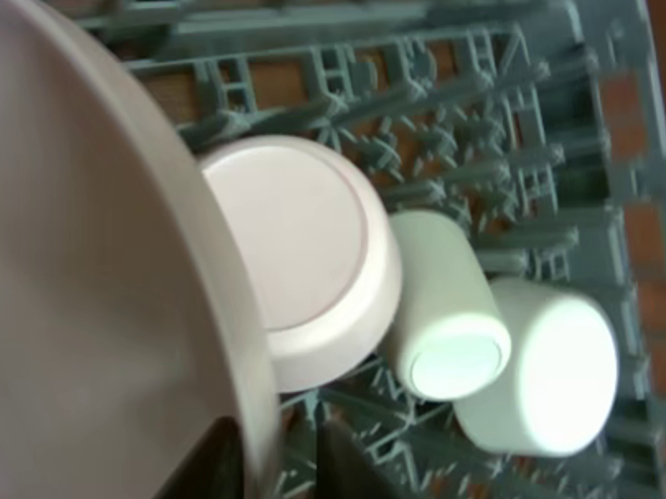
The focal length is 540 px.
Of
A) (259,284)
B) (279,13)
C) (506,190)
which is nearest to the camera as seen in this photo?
(259,284)

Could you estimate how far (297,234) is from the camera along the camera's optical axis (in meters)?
0.219

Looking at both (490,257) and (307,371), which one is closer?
(307,371)

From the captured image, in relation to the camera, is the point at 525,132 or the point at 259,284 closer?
the point at 259,284

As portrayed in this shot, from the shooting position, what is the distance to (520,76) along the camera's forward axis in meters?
0.418

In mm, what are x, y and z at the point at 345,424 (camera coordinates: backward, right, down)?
(-341, 7, 111)

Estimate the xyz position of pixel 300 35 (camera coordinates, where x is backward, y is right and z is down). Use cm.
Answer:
(-29.3, -1.8, -11.7)

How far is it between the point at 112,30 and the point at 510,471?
0.385 m

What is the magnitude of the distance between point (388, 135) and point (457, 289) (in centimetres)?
12.9

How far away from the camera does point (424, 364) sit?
0.259 meters

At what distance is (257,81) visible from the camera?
0.312 metres

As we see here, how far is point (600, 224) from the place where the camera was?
424 mm

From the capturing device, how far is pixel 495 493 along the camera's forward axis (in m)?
0.405

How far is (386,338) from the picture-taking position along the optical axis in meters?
0.265

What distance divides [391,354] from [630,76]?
276 mm

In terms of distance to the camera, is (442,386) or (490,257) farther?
(490,257)

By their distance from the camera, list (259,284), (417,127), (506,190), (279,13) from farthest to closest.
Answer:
1. (506,190)
2. (417,127)
3. (279,13)
4. (259,284)

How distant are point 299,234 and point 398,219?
93 millimetres

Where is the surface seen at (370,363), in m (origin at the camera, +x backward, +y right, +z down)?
(-0.350, 0.023, 0.073)

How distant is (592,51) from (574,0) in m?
0.039

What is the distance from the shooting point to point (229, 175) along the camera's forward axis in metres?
0.223

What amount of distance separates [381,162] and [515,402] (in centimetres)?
16.3

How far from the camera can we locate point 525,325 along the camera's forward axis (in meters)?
0.322
